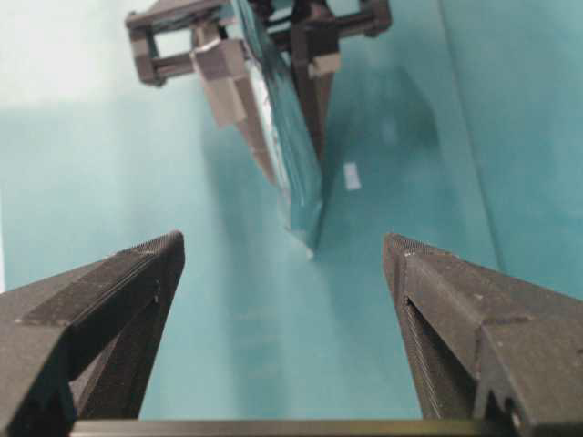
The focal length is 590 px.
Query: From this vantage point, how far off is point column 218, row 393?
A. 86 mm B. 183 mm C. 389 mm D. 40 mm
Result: C
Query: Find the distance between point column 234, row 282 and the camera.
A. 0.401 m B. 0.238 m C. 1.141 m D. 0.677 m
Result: A
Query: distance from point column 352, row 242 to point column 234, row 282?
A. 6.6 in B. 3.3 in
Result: B
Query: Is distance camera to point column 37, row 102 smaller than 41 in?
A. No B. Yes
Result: B
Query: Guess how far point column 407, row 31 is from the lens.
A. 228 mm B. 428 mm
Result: B
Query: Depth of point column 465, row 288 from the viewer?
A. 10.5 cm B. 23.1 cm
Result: A
